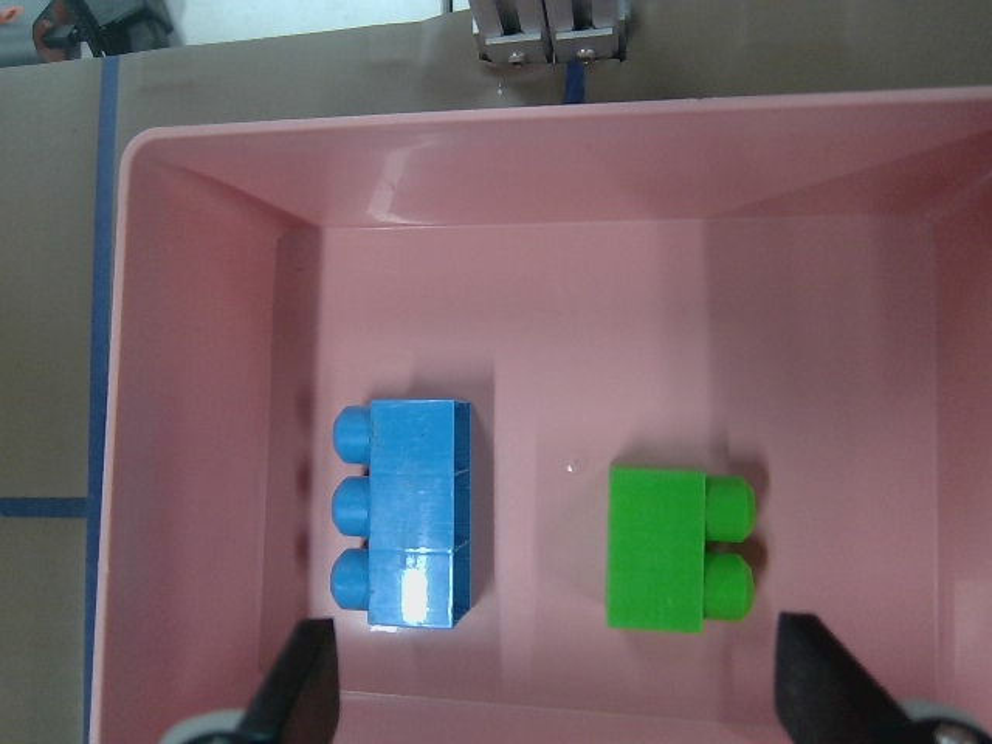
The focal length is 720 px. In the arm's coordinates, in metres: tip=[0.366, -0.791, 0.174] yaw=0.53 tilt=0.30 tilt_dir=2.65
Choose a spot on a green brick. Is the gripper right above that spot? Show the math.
Green brick: at (670, 549)
Going straight down, the gripper lands at: (587, 551)
Offset right in the picture: about 0.035 m
Offset up in the picture: about 0.004 m
Picture right, in the arm's axes = (cos(yaw), sin(yaw)) = (cos(0.53), sin(0.53)) = (0.863, 0.506)
Picture up, in the arm's axes = (-sin(yaw), cos(yaw)) = (-0.506, 0.863)
Move = offset right * picture right + offset up * picture up = 0.035 * (0.863, 0.506) + 0.004 * (-0.506, 0.863) = (0.028, 0.021) m
New position = tip + move = (0.366, -0.791) + (0.028, 0.021) = (0.394, -0.770) m
Distance to move = sqrt(0.028^2 + 0.021^2) = 0.035 m
Lined up (within 0.02 m)? 0.035 >= 0.02, so no
